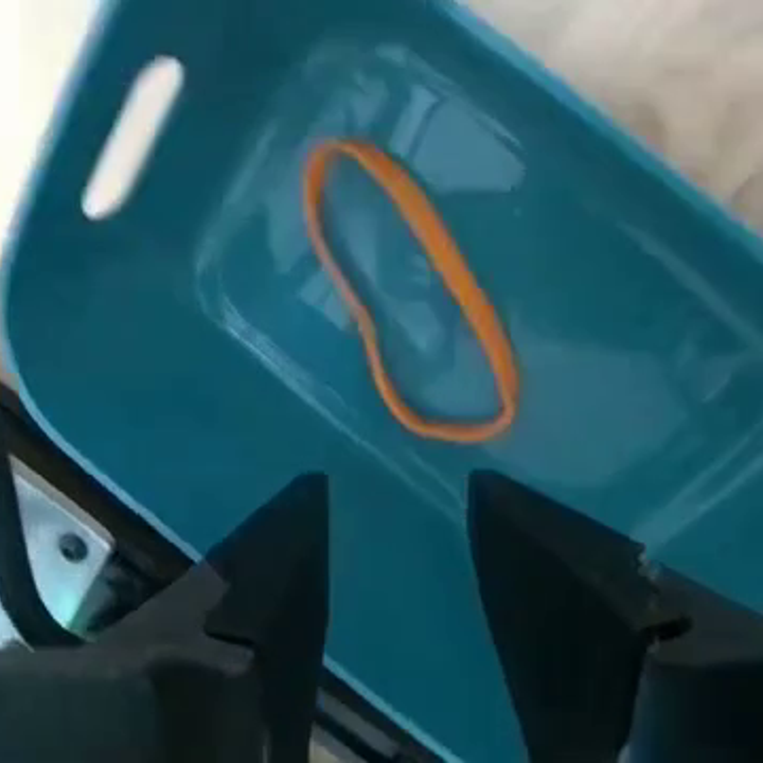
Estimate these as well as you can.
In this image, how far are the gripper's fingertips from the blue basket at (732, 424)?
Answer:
3.5 inches.
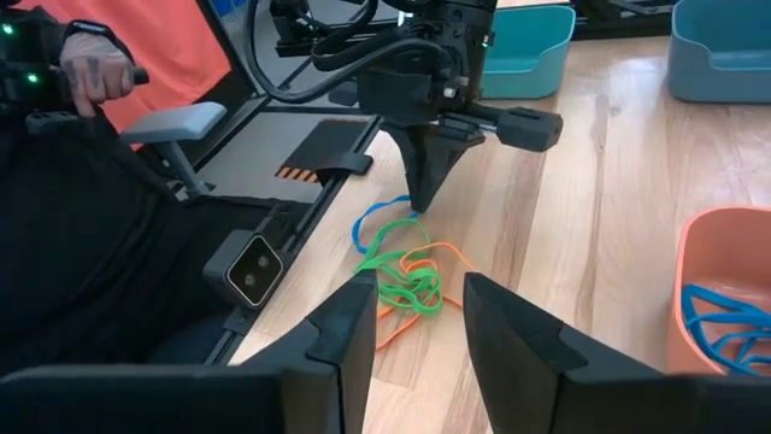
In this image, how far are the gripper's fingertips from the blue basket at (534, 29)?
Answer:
17.3 inches.
